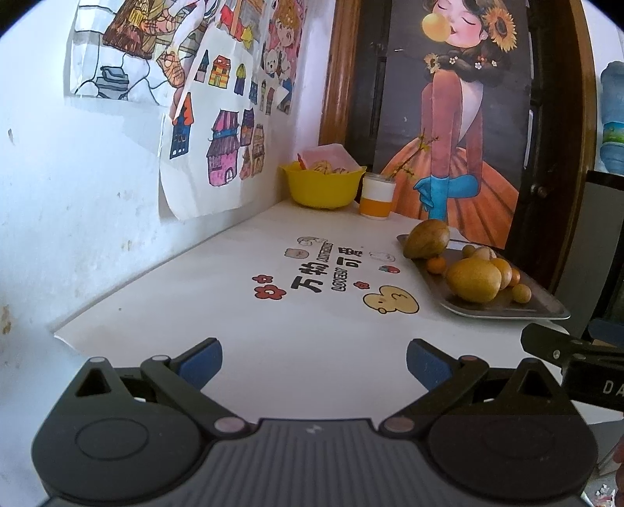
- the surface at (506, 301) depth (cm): 32
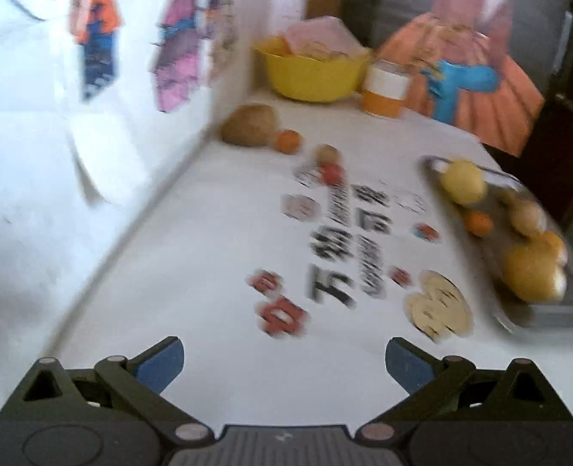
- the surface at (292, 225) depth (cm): 27
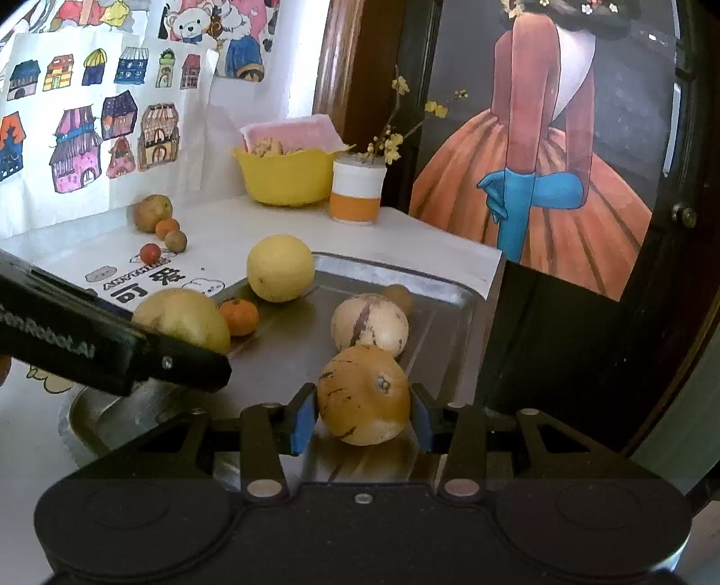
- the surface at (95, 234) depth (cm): 35
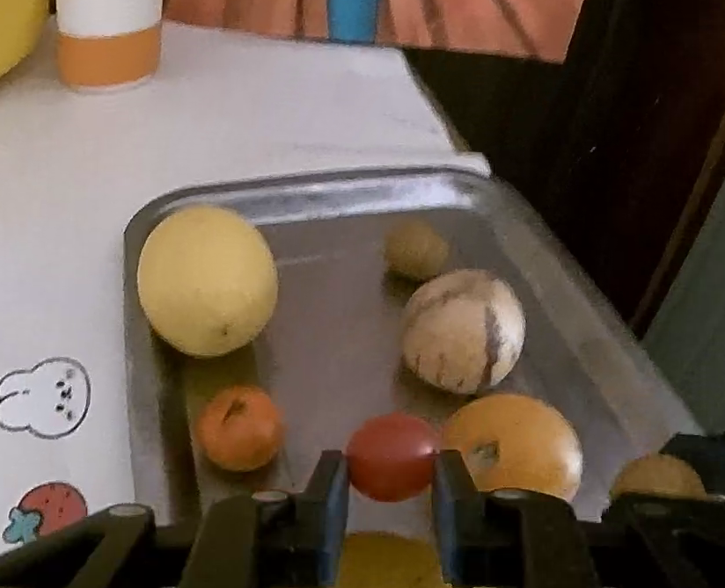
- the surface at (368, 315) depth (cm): 29
